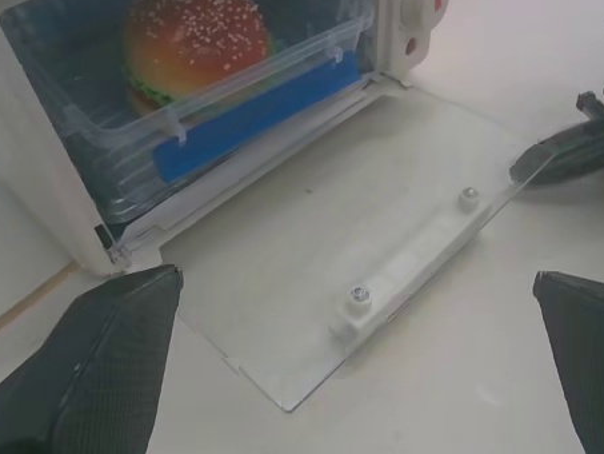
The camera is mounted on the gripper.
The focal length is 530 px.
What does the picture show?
A gripper's view of a small white appliance with its clear door open, holding a clear plastic container and a burger.
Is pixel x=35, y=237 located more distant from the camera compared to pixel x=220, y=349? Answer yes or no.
yes
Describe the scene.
A toy-like oven or small appliance stands on a white surface with its clear door folded down, showing a white handle bar. Inside is a clear plastic container with a blue strip on its front, and a sesame-topped burger can be seen in or behind it. Dark gripper fingers show at the left and right edges, and a dark green object lies at the upper right.
